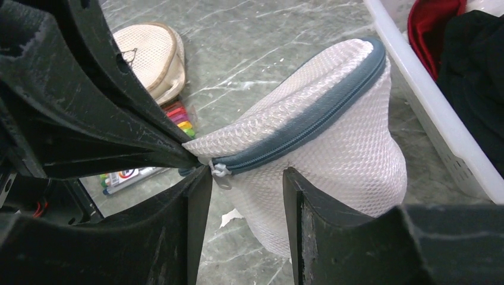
TCP to the white basket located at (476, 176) along tool axis = 0.5 inches
the laundry bag located at (314, 129) separation from fingertips = 1.9 inches
the white basket left-right relation to gripper = right
